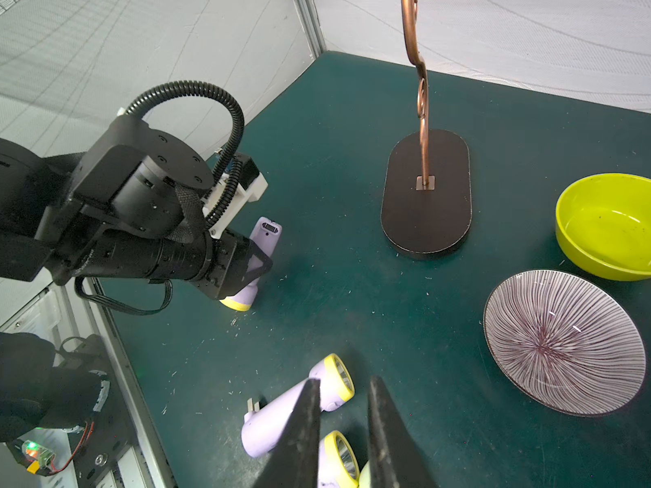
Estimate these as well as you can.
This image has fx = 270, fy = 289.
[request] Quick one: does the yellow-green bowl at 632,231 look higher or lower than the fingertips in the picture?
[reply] higher
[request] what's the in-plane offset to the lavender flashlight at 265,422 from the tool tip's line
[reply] 8 cm to the left, 20 cm down
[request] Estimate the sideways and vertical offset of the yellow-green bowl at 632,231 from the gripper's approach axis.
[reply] 33 cm to the right, 4 cm down
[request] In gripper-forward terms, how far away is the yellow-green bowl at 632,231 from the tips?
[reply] about 22 cm
